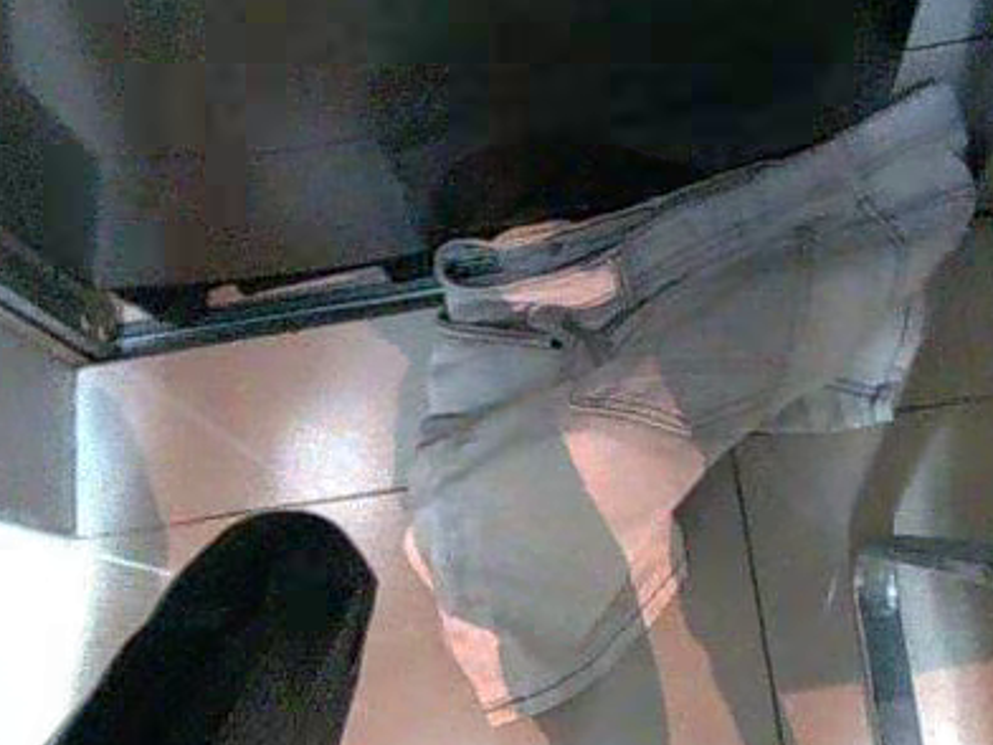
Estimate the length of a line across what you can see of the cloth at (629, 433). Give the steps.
True size ≈ 33.0 cm
Edges: (410, 504), (917, 342)
Size in the image = √((917 − 410)² + (504 − 342)²) = 532 px
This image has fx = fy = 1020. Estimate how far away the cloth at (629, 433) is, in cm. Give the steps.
Depth = focal length × true size / size in the image = 1020 × 33.0 / 532 = 63.3 cm
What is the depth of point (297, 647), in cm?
8.3
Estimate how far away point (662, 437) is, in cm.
56.7
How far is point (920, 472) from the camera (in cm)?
65.7
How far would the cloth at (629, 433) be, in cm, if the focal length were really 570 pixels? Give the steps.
Depth = focal length × true size / size in the image = 570 × 33.0 / 532 = 35.4 cm
